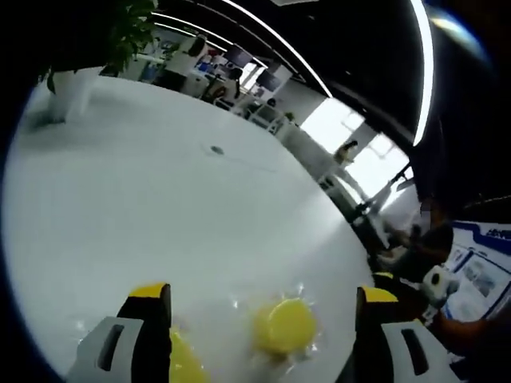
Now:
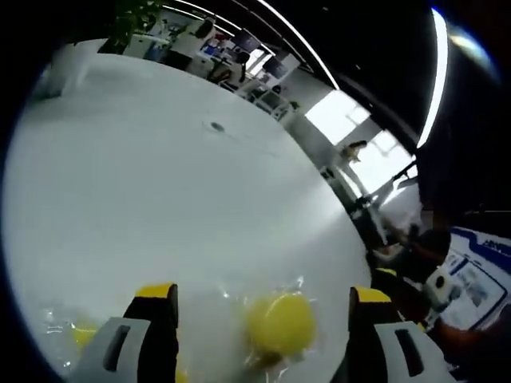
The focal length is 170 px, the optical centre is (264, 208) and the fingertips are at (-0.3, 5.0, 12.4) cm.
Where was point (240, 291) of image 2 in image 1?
[245, 298]
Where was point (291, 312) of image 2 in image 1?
[292, 316]
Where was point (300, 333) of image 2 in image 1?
[302, 335]
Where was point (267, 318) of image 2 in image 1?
[270, 322]
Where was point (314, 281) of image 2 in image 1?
[316, 286]
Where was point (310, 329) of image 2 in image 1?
[312, 330]
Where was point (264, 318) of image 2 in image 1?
[268, 322]
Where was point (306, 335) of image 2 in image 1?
[309, 336]
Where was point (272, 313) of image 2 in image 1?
[275, 318]
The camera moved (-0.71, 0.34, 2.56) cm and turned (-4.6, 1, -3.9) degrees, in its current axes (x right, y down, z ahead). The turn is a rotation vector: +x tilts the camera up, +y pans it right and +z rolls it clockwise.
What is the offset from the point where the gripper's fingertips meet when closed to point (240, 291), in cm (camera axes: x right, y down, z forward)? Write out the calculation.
Same point in image 1: (245, 298)
Lens distortion: too large to triangulate
Depth by eye ≈ 18.0 cm
Right of the camera ≈ -2.7 cm
Down from the camera ≈ 9.7 cm
Offset = (right, down, depth) - fingertips = (-2.7, 9.7, 18.0) - (-0.3, 5.0, 12.4) = (-2.4, 4.7, 5.6) cm
Would the fingertips close on that exact spot? no
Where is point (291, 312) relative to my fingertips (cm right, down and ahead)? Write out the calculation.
Same point in image 1: (292, 316)
Lens distortion: too large to triangulate
Depth by eye ≈ 15.4 cm
Right of the camera ≈ 2.8 cm
Down from the camera ≈ 11.0 cm
Offset = (right, down, depth) - fingertips = (2.8, 11.0, 15.4) - (-0.3, 5.0, 12.4) = (3.1, 6.0, 3.0) cm
Would the fingertips close on that exact spot? no
